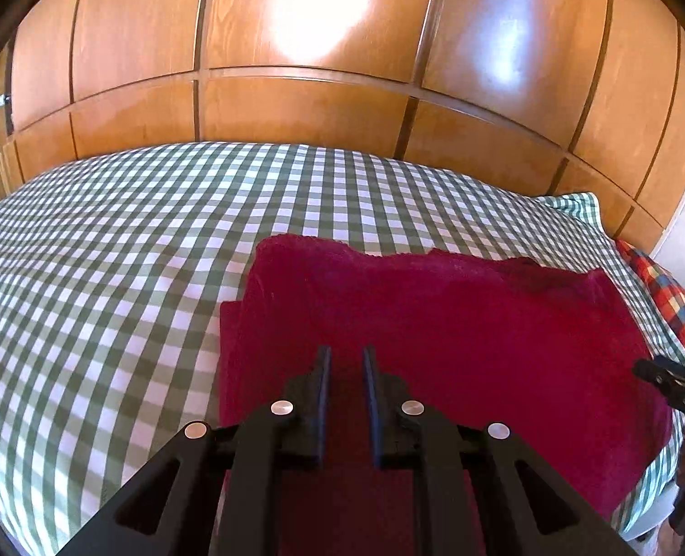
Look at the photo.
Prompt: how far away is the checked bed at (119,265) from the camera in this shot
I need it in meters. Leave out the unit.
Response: 0.208

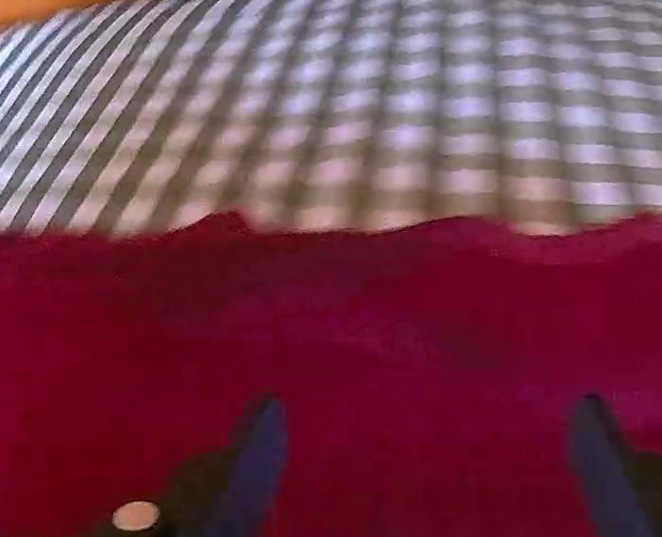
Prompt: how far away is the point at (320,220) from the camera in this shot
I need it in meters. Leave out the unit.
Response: 0.240

